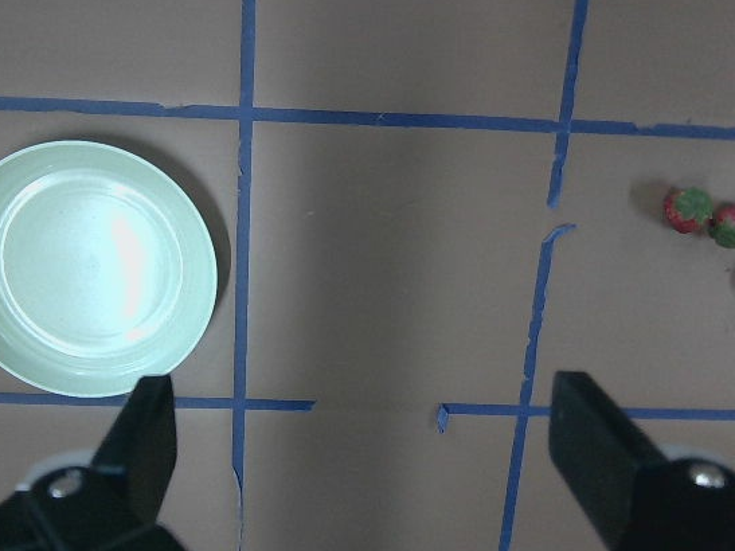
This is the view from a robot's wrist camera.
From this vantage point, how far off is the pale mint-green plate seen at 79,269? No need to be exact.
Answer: Approx. 48 centimeters.
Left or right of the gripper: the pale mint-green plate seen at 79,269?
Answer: Left.
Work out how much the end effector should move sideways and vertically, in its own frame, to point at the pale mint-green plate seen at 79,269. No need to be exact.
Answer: 20 centimeters left, 5 centimeters down.
